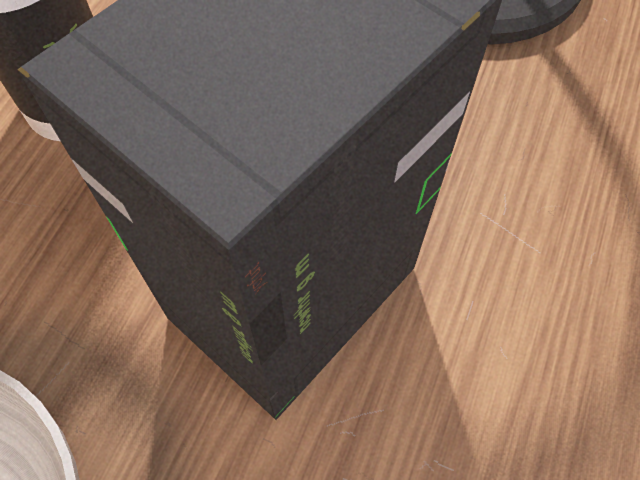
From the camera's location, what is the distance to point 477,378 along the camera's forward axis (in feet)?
0.903

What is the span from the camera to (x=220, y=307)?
0.566 feet

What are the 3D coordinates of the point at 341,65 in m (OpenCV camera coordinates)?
(0.005, -0.039, 0.143)

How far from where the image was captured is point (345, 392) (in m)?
0.272

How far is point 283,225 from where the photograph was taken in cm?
13.7

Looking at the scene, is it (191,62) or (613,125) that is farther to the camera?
(613,125)

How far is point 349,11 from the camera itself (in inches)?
5.92

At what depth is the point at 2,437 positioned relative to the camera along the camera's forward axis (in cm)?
25.2

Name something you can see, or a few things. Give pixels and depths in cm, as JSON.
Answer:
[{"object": "box", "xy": [266, 159], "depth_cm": 13.1}]

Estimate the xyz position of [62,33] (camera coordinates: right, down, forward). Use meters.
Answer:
(-0.111, -0.089, 0.276)

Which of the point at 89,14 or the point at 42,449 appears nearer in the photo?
the point at 42,449

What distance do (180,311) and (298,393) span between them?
0.211 ft

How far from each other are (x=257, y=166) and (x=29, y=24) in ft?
0.606

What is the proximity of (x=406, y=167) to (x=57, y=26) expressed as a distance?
0.177 metres

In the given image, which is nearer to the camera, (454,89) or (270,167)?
(270,167)

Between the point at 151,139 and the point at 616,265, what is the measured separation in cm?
24.3

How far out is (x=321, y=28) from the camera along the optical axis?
0.148 metres

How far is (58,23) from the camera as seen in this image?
271 millimetres
